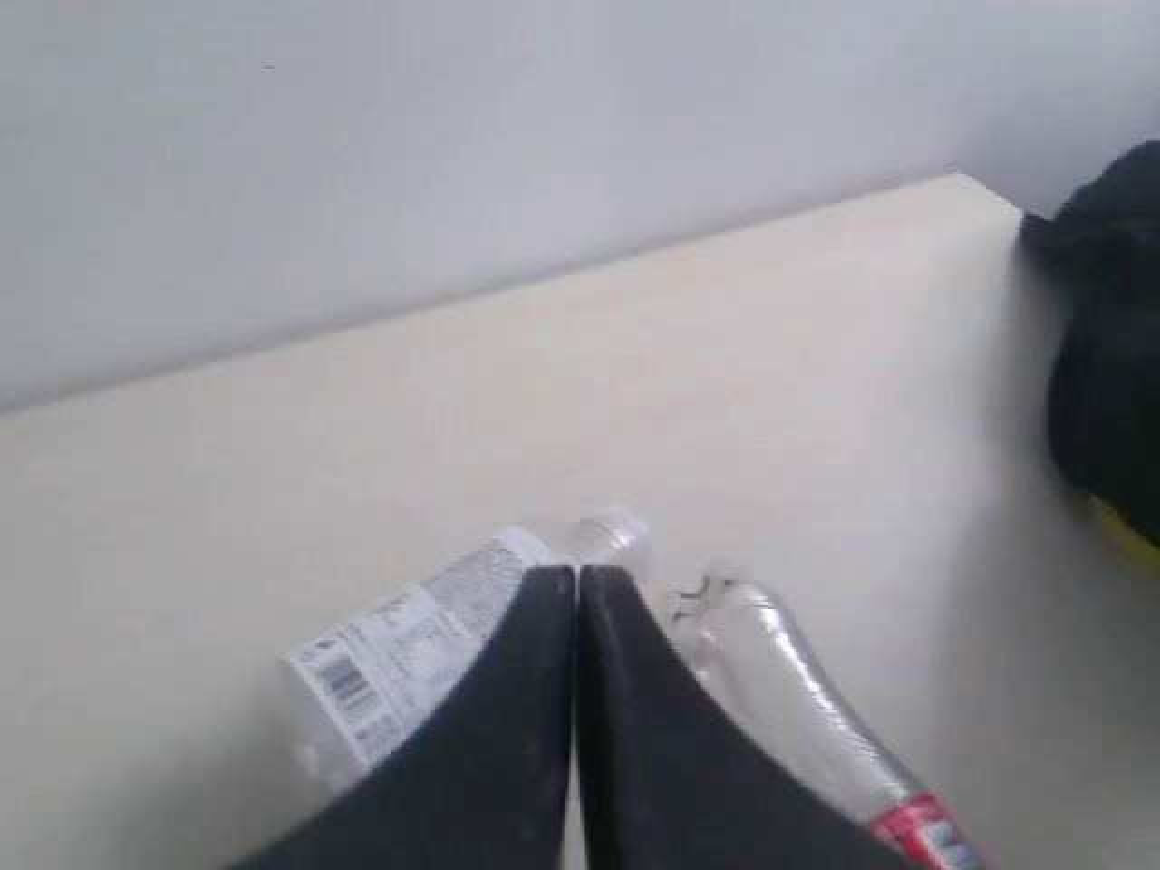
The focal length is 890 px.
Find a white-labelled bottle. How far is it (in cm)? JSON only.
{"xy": [408, 644], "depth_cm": 33.5}
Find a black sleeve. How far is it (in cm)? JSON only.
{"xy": [1106, 363], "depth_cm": 51.7}
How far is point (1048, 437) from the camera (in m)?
0.580
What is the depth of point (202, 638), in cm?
38.9
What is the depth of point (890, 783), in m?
0.325
